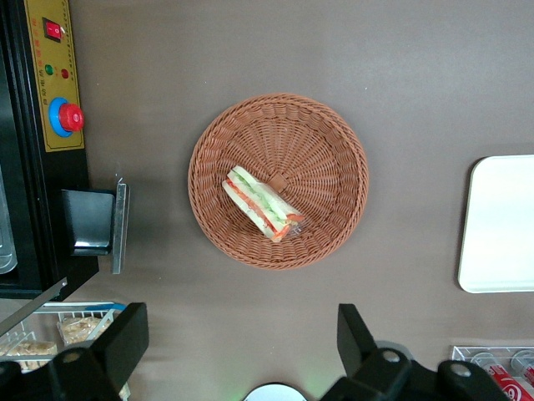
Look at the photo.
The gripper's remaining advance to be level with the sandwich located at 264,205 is 33.6 cm.
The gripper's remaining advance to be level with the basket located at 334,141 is 39.4 cm.
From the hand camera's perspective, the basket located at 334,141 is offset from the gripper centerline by 9.3 cm up.
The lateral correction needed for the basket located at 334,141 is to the right.
